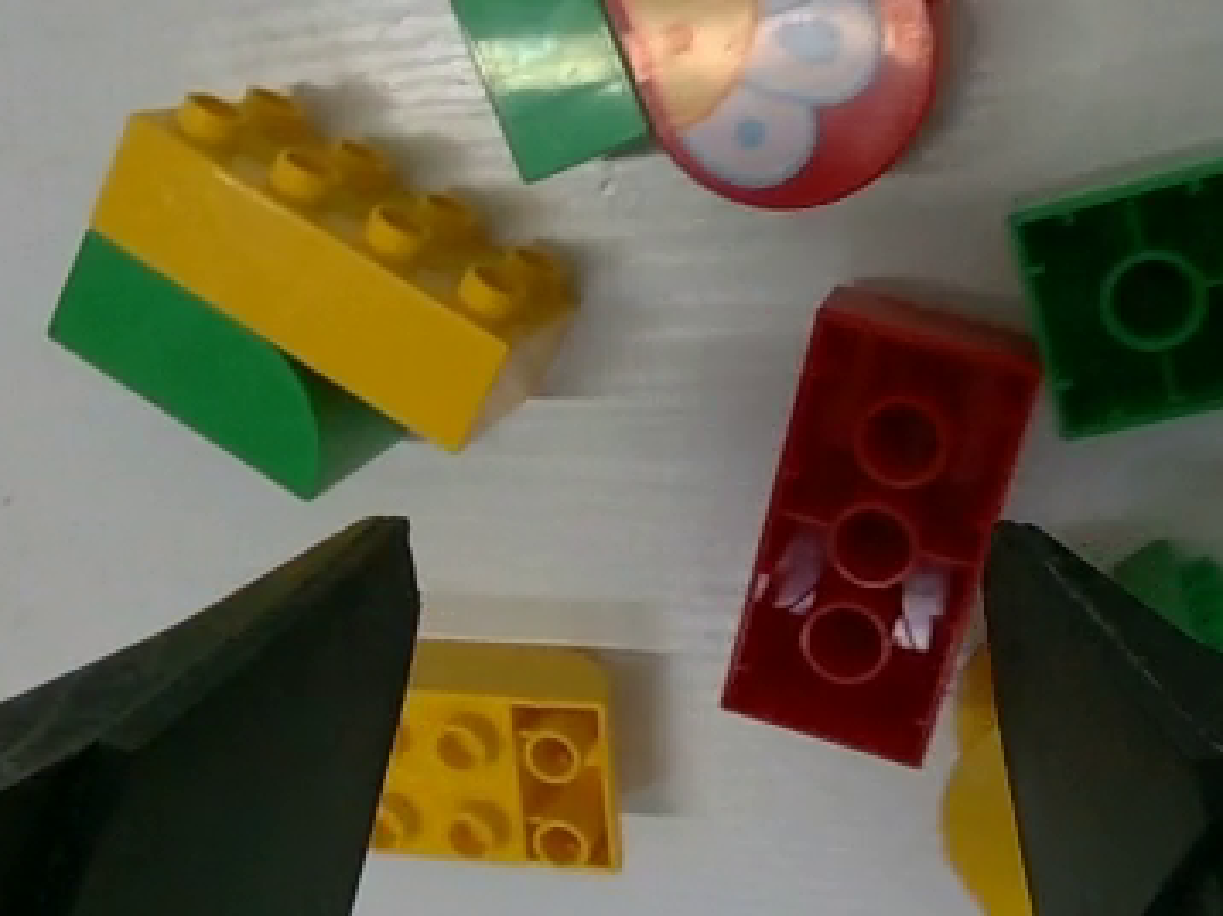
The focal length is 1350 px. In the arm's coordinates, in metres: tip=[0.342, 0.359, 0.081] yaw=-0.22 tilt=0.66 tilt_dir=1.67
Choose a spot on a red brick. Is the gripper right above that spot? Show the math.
Red brick: at (876, 521)
Going straight down, the gripper lands at: (777, 454)
Error right in the image ≈ 0.014 m
Error up in the image ≈ -0.011 m
Image right, in the arm's axes = (cos(yaw), sin(yaw)) = (cos(-0.22), sin(-0.22)) = (0.976, -0.218)
Image up, in the arm's axes = (-sin(yaw), cos(yaw)) = (0.218, 0.976)
Move = error right · image right + error up · image up = 0.014 · (0.976, -0.218) + (-0.011) · (0.218, 0.976) = (0.011, -0.014) m
New position = tip + move = (0.342, 0.359) + (0.011, -0.014) = (0.353, 0.345) m
Length of the move = √(0.011² + (-0.014)²) = 0.018 m
Lined up (within 0.02 m)? 0.018 < 0.02, so yes
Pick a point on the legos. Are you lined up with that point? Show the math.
Legos: at (326, 278)
Going straight down, the gripper lands at: (777, 454)
Error right in the image ≈ -0.062 m
Error up in the image ≈ 0.024 m
Image right, in the arm's axes = (cos(yaw), sin(yaw)) = (cos(-0.22), sin(-0.22)) = (0.976, -0.218)
Image up, in the arm's axes = (-sin(yaw), cos(yaw)) = (0.218, 0.976)
Move = error right · image right + error up · image up = -0.062 · (0.976, -0.218) + 0.024 · (0.218, 0.976) = (-0.055, 0.037) m
New position = tip + move = (0.342, 0.359) + (-0.055, 0.037) = (0.287, 0.396) m
Length of the move = √((-0.055)² + 0.037²) = 0.066 m
Lined up (within 0.02 m)? 0.066 ≥ 0.02, so no
